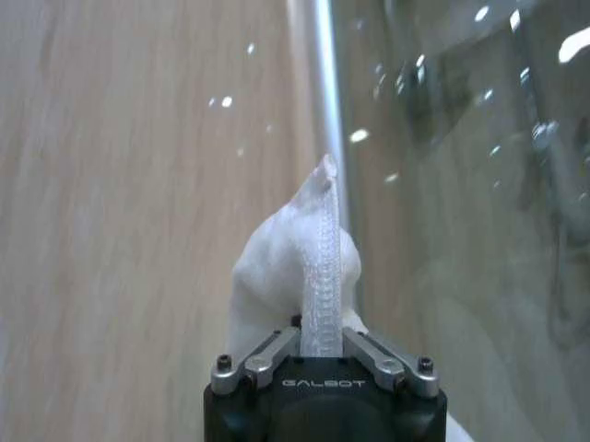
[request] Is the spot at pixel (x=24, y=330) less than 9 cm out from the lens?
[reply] No.
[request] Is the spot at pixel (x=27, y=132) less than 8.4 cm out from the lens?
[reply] No.
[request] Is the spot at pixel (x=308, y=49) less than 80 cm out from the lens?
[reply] Yes.
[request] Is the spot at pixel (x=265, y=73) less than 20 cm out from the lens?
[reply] No.
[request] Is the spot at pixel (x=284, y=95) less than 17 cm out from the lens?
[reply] No.
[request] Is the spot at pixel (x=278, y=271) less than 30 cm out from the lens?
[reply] Yes.
